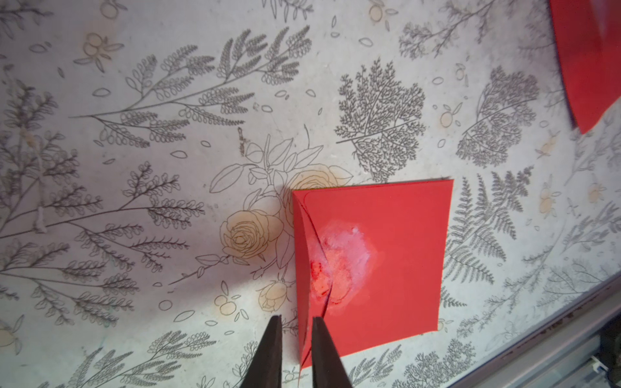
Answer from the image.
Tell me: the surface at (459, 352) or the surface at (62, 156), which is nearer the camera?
surface at (62, 156)

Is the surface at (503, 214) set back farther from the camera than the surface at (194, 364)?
yep

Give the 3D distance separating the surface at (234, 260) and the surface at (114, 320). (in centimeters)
6.5

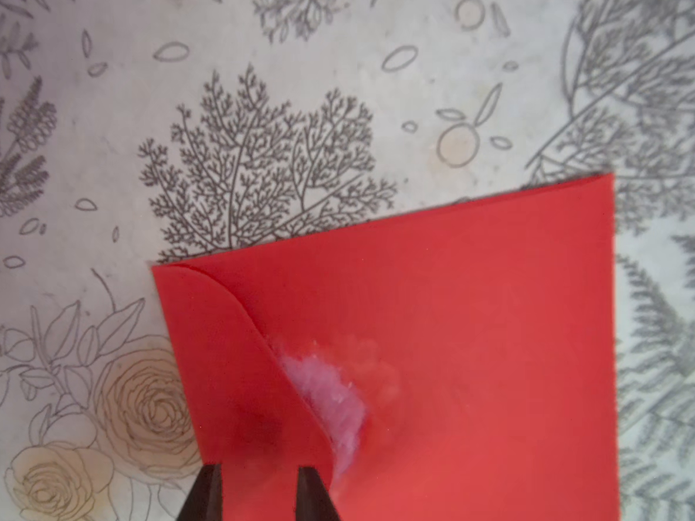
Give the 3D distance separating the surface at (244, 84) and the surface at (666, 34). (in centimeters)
9.0

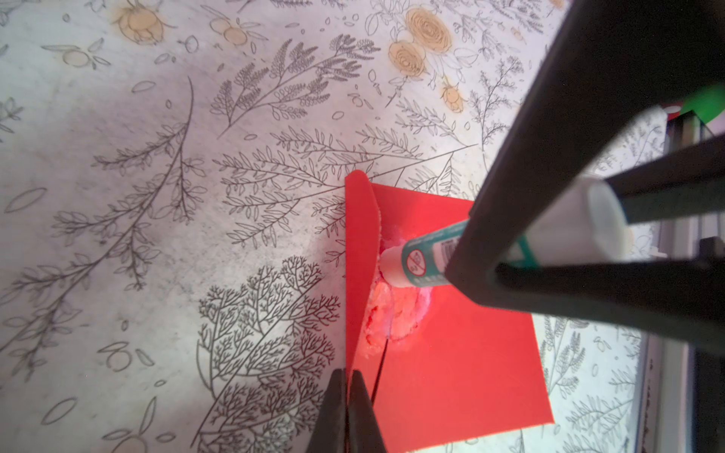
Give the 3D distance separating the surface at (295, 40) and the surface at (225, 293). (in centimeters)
12.8

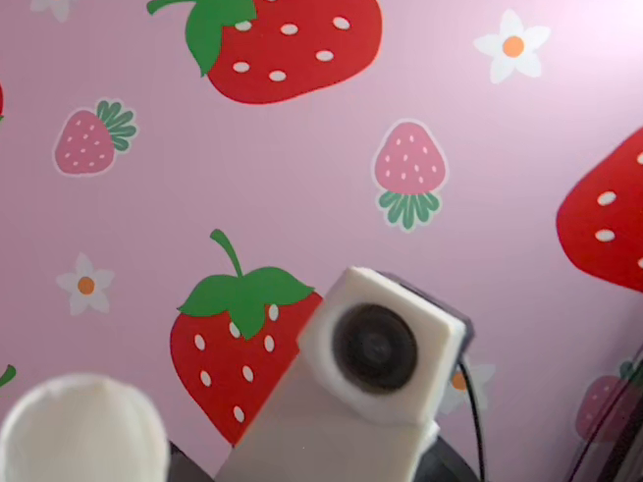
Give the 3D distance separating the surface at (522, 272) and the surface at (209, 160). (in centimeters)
30.9

